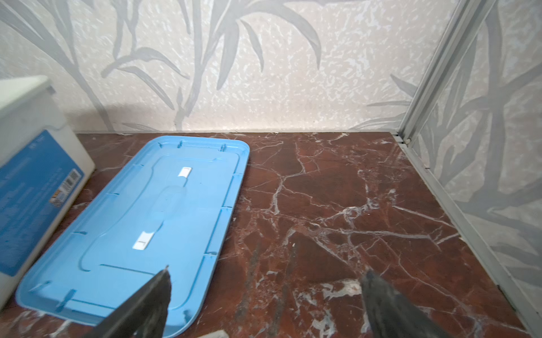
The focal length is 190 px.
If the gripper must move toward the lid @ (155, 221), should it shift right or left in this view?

left

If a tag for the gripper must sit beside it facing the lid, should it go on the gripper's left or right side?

left

